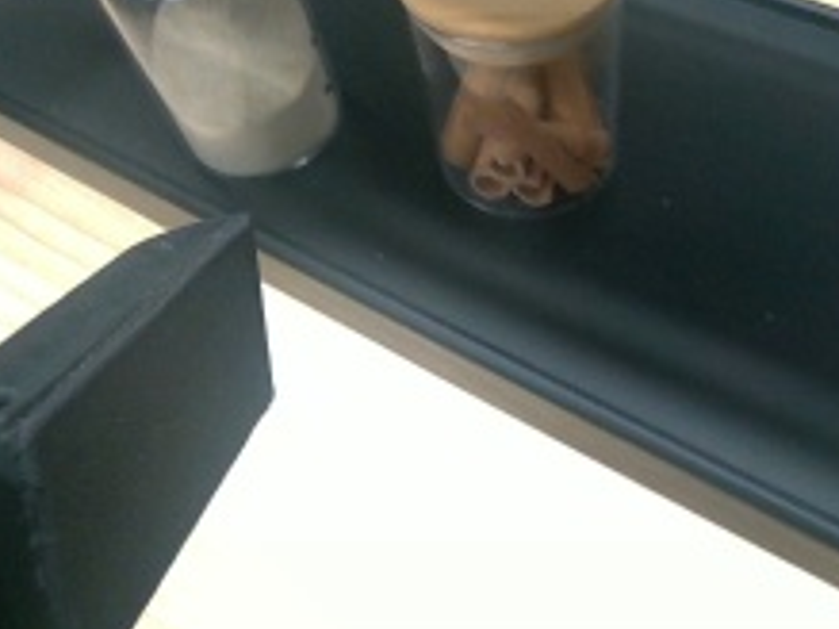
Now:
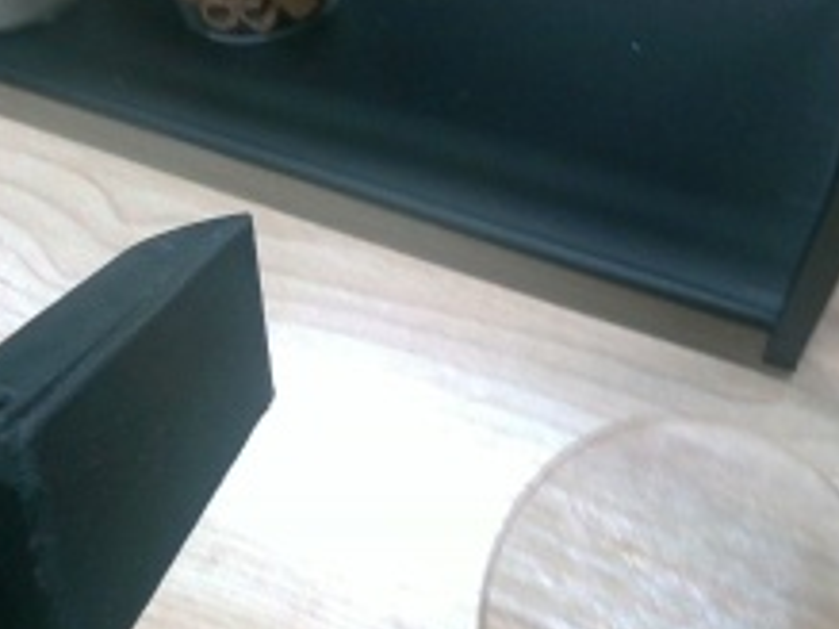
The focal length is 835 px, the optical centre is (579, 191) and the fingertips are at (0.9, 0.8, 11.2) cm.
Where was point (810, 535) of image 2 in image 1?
out of view
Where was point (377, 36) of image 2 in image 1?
[660, 223]
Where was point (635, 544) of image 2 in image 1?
out of view
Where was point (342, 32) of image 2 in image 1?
[620, 213]
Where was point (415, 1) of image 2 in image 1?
[698, 176]
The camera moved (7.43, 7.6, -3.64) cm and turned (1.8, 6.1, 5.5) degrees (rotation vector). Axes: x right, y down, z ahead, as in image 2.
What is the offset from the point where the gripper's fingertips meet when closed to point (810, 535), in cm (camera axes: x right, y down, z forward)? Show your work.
Match in image 1: out of view, so can't triangulate
Depth by eye ≈ 13.7 cm
Right of the camera = (x − centre x) × depth ÷ focal length = (810 − 579) × 13.7 ÷ 835 = 3.8 cm
Down from the camera = (y − centre y) × depth ÷ focal length = (535 − 191) × 13.7 ÷ 835 = 5.6 cm
Offset = (right, down, depth) − fingertips = (3.8, 5.6, 13.7) − (0.9, 0.8, 11.2) = (2.9, 4.8, 2.5) cm
Between the fingers? no
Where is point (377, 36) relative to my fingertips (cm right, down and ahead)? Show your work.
Match in image 1: (660, 223)
Lens distortion: small
Corrected for the turn = (660, 223) rotated by (-1.8, -6.1, -5.5) degrees = (575, 245)
Parallax in y = 245 − 36 = 209 px
Pixels from centre = 245 − 191 = 54 px
Depth = (focal length × move down − pixels from centre × move ahead) ÷ parallax = (835 × 7.6 − 54 × (-3.64)) ÷ 209 = (6346 − (-196.56)) ÷ 209 = 6542.56 ÷ 209 = 31.3 cm
Right of the camera = (x − centre x) × depth ÷ focal length = (377 − 579) × 31.3 ÷ 835 = -7.6 cm
Down from the camera = (y − centre y) × depth ÷ focal length = (36 − 191) × 31.3 ÷ 835 = -5.8 cm
Offset = (right, down, depth) − fingertips = (-7.6, -5.8, 31.3) − (0.9, 0.8, 11.2) = (-8.5, -6.6, 20.1) cm
Between the fingers? no
